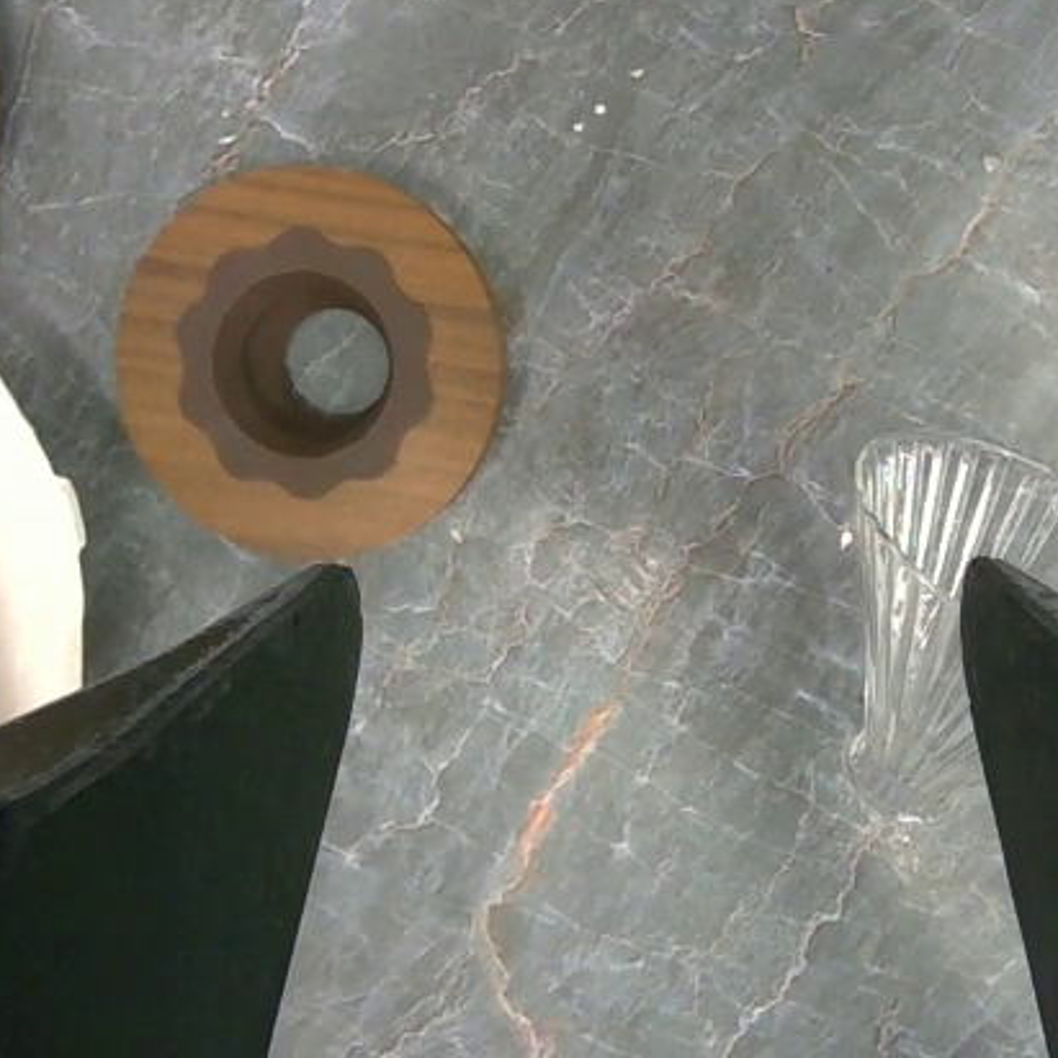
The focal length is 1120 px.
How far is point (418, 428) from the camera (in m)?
0.28
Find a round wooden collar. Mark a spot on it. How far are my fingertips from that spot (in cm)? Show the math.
Where the fingertips would meet: at (654, 583), depth ≈ 14.9 cm
Round wooden collar: at (307, 240), depth ≈ 27.7 cm
Forward = object depth - fingertip depth = 27.7 - 14.9 = 12.8 cm
Right of the fingertips ≈ -8.8 cm
Down from the fingertips ≈ -6.9 cm
Total distance = √(forward² + right² + down²) = √(12.8² + (-8.8)² + (-6.9)²) = 17.0 cm
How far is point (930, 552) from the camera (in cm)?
30.2
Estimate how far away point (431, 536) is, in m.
0.31
